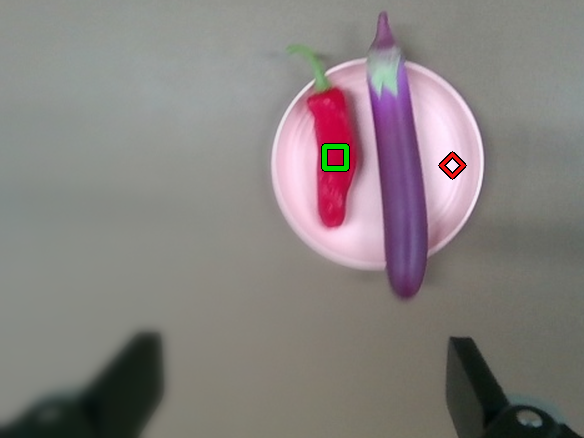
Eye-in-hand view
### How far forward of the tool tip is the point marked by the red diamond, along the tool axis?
0.307 metres.

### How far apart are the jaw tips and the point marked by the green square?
That's about 0.291 metres.

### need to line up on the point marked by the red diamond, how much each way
0.122 metres to the right and 0.051 metres up, then it's aligned.

